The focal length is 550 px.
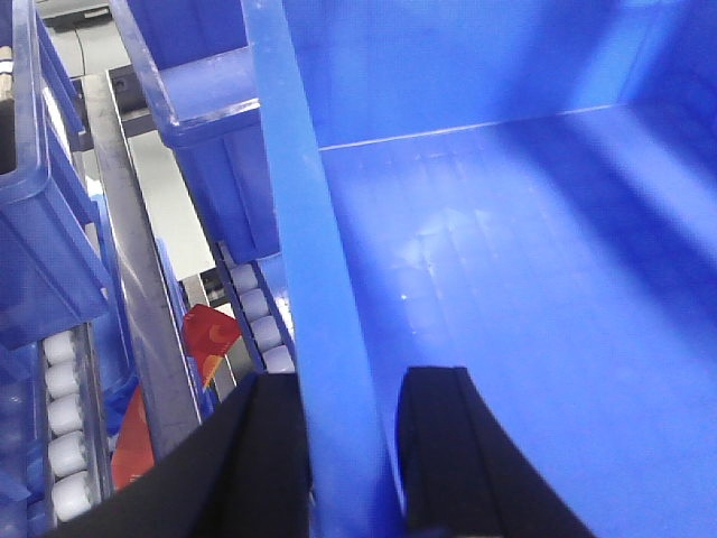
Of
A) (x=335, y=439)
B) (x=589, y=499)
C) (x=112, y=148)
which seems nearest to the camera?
(x=335, y=439)

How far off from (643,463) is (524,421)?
0.056 meters

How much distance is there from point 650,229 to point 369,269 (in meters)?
0.184

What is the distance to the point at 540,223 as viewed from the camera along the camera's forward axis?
1.158 ft

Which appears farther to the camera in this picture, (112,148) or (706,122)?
(112,148)

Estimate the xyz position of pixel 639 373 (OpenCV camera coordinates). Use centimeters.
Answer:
(15.4, 6.8, 29.2)

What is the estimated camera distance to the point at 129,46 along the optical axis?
53.2cm

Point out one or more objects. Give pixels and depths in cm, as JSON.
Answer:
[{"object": "blue bin", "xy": [503, 258], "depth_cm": 33.6}]

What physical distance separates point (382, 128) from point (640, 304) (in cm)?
19.5

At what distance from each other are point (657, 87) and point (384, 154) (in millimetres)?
218

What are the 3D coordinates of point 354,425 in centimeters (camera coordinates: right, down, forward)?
(0.2, 3.5, 10.8)

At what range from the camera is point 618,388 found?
0.927 feet

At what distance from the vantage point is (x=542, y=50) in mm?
374

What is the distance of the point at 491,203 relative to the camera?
36.0 cm

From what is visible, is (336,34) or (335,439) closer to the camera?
(335,439)

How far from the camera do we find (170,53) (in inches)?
31.72

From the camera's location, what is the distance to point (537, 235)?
34.8 cm

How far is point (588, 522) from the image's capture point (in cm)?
25.4
